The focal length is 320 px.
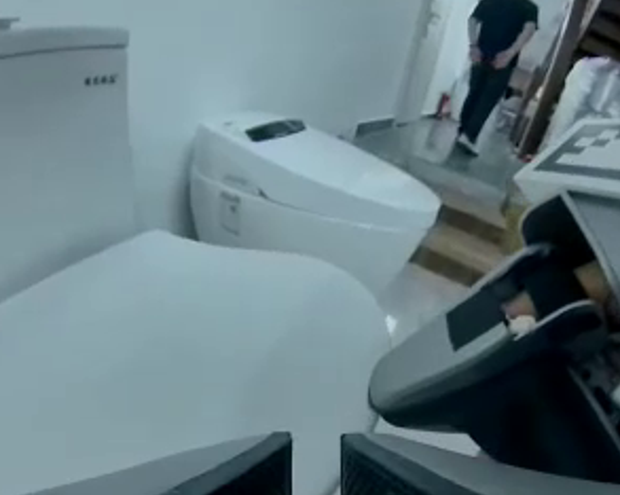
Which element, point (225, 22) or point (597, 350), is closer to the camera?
point (597, 350)

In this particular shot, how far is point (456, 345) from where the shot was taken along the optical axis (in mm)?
112

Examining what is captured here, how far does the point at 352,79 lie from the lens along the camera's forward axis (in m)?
1.59

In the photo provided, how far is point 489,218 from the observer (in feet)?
4.76

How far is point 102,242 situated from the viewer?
41.8 centimetres

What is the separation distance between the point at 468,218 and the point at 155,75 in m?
1.40

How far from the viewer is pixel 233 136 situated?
732 millimetres

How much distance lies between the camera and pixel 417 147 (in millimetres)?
2057

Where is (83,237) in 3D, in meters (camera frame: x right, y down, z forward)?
(-0.312, -0.019, 0.389)

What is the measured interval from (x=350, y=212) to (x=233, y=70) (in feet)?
1.91

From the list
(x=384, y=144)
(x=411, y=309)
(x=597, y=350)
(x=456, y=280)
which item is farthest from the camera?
(x=384, y=144)

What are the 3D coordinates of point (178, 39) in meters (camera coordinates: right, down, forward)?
(-0.313, -0.509, 0.679)

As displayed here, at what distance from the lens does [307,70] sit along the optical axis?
3.965 feet

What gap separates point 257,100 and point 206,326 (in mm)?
905

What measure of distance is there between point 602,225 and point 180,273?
41.8 cm

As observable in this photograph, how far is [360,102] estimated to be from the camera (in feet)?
5.94

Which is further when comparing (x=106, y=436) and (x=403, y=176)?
(x=403, y=176)

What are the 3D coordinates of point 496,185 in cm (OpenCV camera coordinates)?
(109.2, -38.5, 172.9)

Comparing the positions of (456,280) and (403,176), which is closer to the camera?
(403,176)

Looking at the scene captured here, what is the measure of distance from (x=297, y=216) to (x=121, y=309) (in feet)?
1.45

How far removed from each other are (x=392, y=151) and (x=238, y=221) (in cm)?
138.3

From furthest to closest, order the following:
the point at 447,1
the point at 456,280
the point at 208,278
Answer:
the point at 447,1, the point at 456,280, the point at 208,278

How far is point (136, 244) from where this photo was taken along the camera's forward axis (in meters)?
0.43
